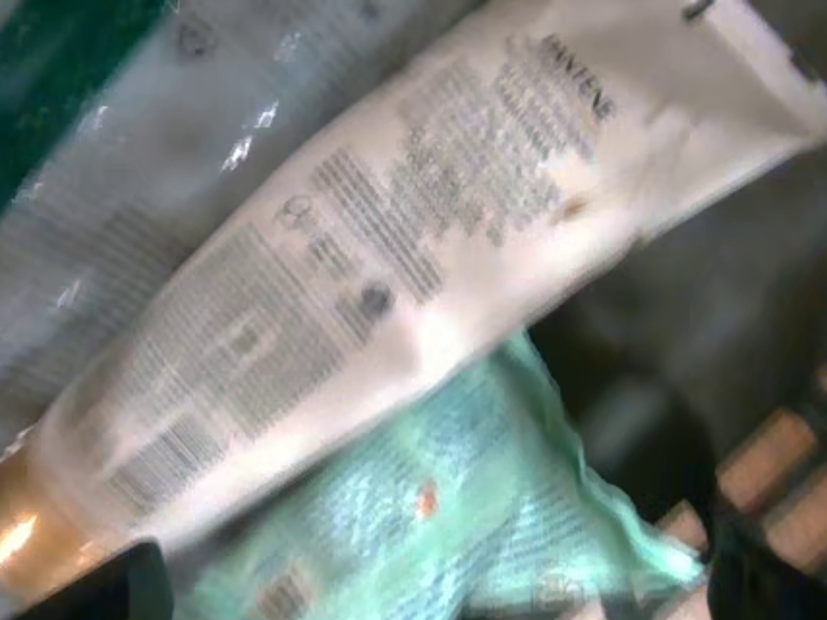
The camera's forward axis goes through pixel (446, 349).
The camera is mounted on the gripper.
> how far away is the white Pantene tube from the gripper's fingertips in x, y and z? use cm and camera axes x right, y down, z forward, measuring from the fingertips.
(3.2, -8.4, 3.9)
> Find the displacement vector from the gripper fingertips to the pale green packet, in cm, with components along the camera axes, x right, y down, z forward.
(0.4, 1.1, 7.0)
